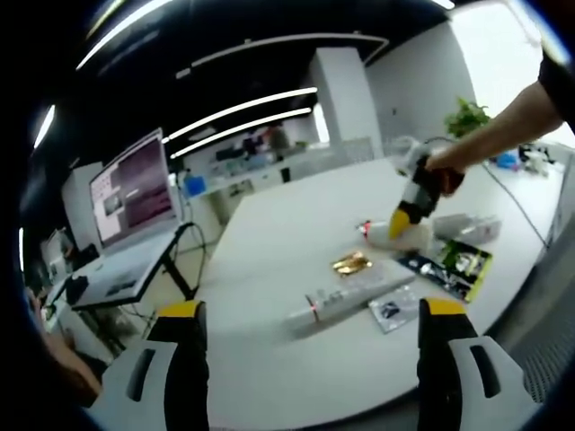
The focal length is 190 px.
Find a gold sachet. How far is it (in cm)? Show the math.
Location: (350, 264)
Edge pixels: (335, 271), (366, 257)
Apparent span = √((366 − 335)² + (271 − 257)²) = 34 px
Real span ≈ 5.9 cm
Depth = focal length × real span ÷ apparent span = 190 × 5.9 ÷ 34 = 33.0 cm
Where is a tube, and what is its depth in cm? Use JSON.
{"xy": [346, 297], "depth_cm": 22.4}
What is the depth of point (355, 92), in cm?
229.3
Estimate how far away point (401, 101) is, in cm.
235.2
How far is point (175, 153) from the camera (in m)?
4.074
